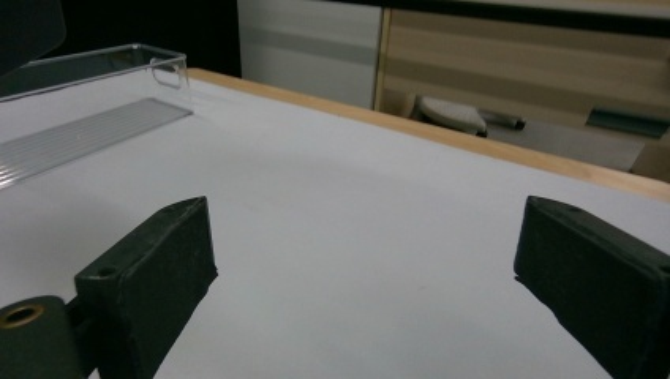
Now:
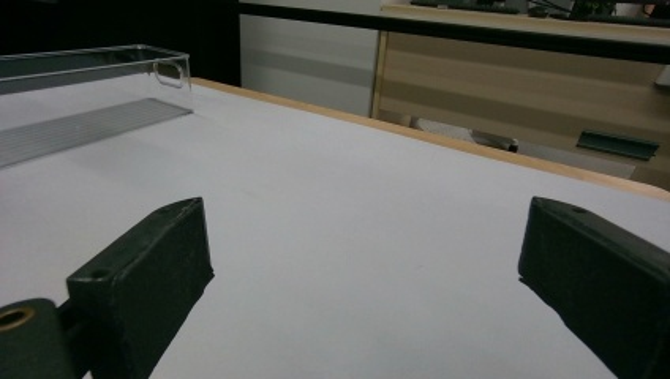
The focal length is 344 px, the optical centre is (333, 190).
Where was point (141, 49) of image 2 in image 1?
[137, 49]
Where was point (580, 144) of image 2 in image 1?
[590, 122]
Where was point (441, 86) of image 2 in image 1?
[447, 63]
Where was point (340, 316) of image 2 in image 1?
[344, 344]
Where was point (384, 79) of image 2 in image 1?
[388, 57]
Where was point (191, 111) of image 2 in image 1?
[191, 112]
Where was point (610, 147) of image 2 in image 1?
[621, 125]
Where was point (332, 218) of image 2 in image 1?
[336, 233]
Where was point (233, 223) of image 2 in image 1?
[236, 242]
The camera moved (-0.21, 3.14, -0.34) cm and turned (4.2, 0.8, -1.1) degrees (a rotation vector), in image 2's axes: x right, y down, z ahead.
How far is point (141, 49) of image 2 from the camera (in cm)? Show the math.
Same point in image 1: (137, 49)
Lens distortion: small
With the camera's turn undone = (137, 49) rotated by (-4.2, -0.8, 1.1) degrees = (138, 73)
Shift in y = 73 − 49 = 24 px
Pixels from centre = 73 − 190 = -117 px
Depth = (focal length × move down − pixels from centre × move ahead) / shift = (344 × 3.14 − (-117) × (-0.34)) / 24 = (1080.16 − 39.78) / 24 = 1040.38 / 24 = 43.3 cm
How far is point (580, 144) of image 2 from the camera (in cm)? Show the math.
Same point in image 1: (590, 122)
Lens distortion: small
With the camera's turn undone = (590, 122) rotated by (-4.2, -0.8, 1.1) degrees = (581, 153)
Shift in y = 153 − 144 = 9 px, too small to triangulate
Estimated depth ≈ 123.7 cm
